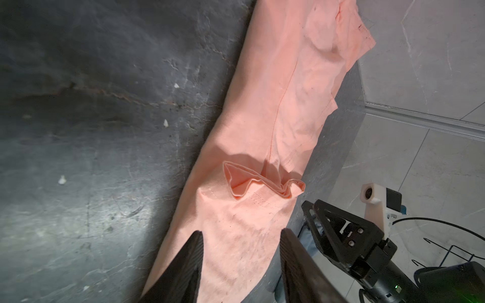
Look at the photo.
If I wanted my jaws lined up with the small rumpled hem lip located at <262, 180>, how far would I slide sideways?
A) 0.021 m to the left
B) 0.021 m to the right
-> B
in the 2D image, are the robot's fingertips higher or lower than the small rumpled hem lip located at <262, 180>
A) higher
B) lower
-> B
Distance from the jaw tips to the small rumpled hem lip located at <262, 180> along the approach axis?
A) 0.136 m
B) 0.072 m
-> B
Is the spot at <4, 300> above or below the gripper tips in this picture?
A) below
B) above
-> A
